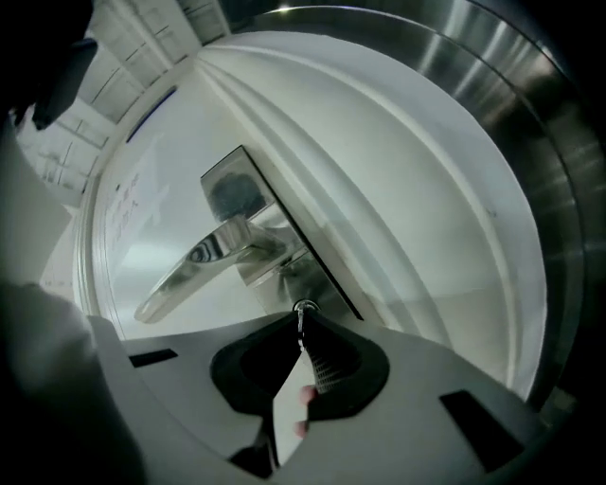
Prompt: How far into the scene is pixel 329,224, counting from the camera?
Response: 145 mm from the camera.

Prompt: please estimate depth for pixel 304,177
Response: Estimated at 151 mm.

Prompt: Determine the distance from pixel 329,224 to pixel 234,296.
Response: They're about 144 mm apart.

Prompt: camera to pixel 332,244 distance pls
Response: Somewhere near 147 mm.

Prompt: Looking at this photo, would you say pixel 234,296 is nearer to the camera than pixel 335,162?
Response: No.

